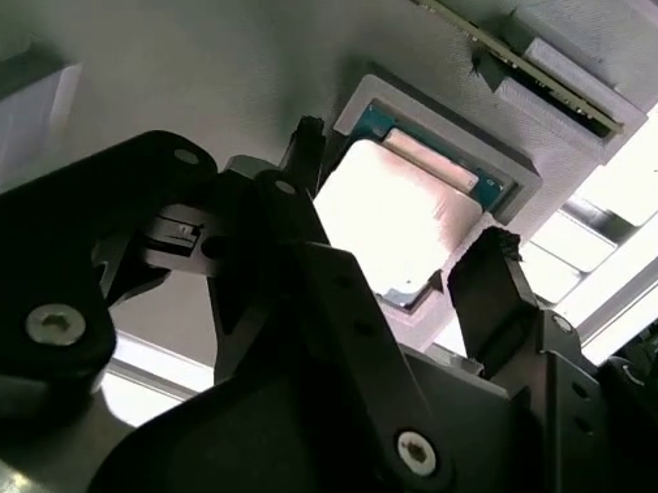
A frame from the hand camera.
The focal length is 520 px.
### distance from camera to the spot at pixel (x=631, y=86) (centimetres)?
Close to 13.4 cm.

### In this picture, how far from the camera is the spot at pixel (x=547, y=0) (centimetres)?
I'd say 12.4 cm.

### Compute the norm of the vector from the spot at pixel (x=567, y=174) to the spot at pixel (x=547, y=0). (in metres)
Close to 0.050 m.

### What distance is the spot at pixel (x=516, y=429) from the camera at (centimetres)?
8.2 cm.

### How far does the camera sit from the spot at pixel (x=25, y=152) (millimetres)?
Roughly 145 mm from the viewpoint.

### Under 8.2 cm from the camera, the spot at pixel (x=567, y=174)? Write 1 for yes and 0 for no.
0

